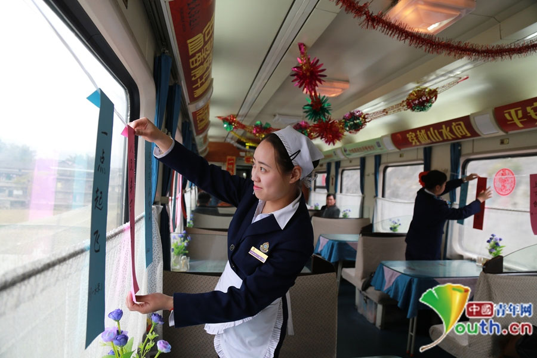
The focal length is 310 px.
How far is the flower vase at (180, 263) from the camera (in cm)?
295.5
